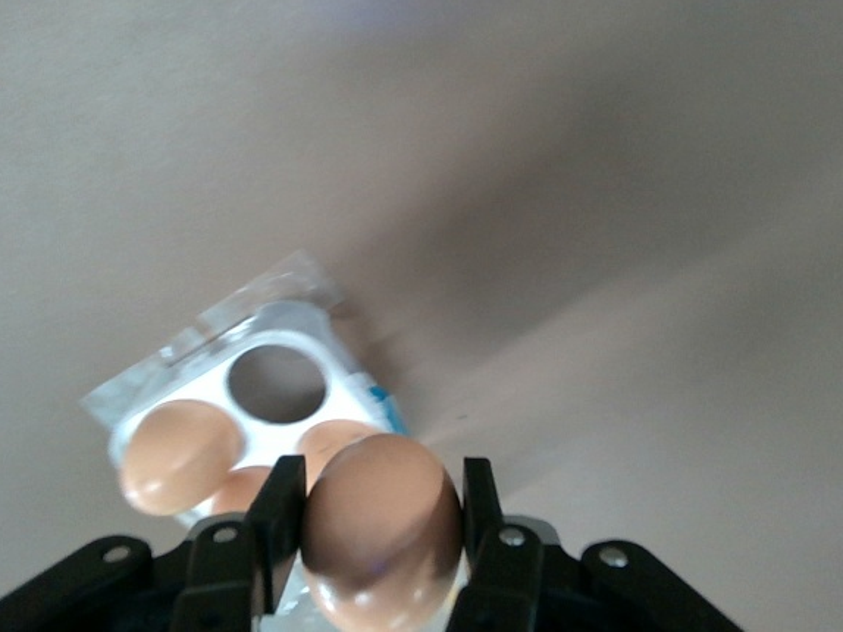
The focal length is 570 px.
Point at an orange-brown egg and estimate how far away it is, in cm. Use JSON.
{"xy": [182, 449], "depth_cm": 21.3}
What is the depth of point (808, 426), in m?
0.312
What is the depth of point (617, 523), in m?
0.328
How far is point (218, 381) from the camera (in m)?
0.225
